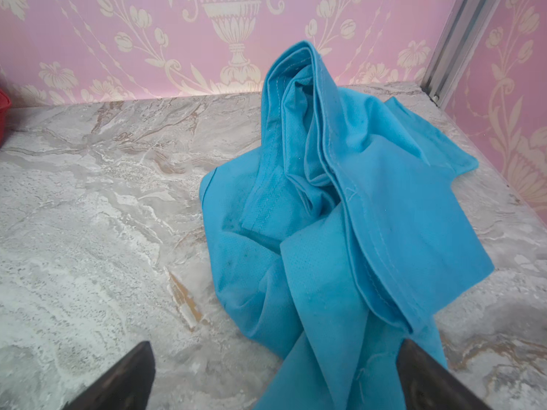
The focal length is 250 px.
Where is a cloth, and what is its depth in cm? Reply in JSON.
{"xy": [345, 247], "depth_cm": 13.9}
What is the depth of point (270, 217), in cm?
20.9
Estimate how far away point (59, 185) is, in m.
0.27
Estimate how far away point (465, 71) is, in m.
0.37
